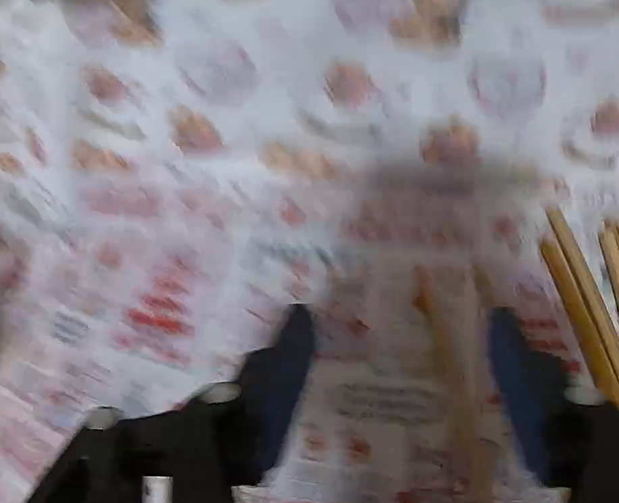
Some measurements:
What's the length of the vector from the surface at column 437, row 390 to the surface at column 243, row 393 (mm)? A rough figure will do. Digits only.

97

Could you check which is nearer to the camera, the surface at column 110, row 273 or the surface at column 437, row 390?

surface at column 437, row 390

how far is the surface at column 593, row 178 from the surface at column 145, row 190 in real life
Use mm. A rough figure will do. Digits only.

272

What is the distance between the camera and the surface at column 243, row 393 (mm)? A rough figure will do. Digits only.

89

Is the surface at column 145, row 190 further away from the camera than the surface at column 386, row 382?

yes

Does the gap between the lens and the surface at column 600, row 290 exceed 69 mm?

yes

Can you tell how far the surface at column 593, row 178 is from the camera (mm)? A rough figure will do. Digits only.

190

